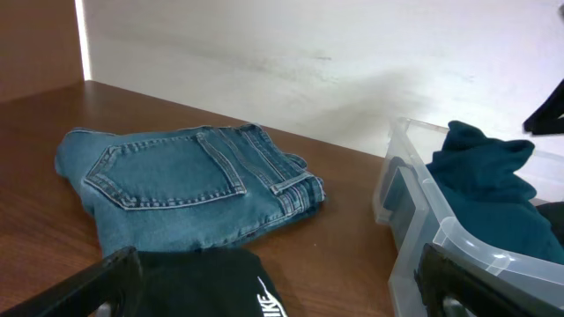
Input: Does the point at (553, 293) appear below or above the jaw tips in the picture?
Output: below
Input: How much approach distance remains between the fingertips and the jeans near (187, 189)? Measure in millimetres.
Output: 193
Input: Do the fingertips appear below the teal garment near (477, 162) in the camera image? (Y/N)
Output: Y
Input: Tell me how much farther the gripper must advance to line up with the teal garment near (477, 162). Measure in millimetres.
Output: 202
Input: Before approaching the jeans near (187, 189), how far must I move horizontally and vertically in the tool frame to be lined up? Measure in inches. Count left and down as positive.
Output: [4.1, 3.7]
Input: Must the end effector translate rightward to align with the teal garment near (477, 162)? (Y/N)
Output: Y
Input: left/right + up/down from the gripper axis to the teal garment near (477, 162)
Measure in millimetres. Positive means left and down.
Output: [-209, 65]
